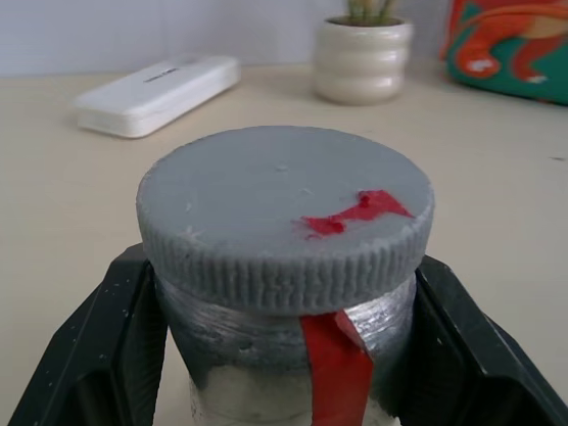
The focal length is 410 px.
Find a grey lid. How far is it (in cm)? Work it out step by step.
Pixel: (224, 203)
Opposite edges: (139, 220), (431, 220)
Size in pixels = 431 - 139 = 292 px
True size: about 4.5 cm
Depth = focal length * true size / size in pixels = 410 * 4.5 / 292 = 6.3 cm
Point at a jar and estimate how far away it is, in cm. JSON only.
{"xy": [257, 274], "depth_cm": 5.4}
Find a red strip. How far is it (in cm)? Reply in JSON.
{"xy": [341, 367], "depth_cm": 6.0}
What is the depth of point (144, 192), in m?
0.067
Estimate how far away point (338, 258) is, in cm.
5.3
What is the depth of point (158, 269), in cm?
6.4
